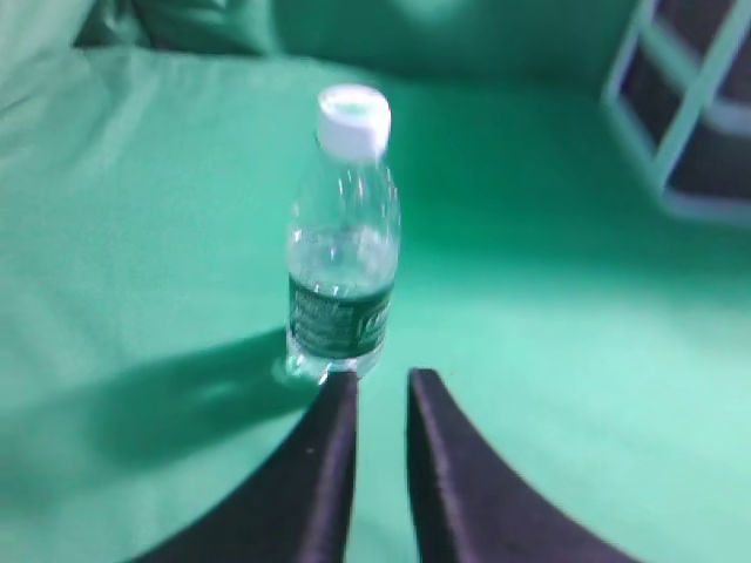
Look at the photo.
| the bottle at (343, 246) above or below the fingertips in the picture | above |
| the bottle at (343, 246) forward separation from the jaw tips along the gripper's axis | 16 cm |
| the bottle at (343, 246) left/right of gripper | left |
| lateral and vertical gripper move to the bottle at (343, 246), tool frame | left by 2 cm; down by 2 cm |
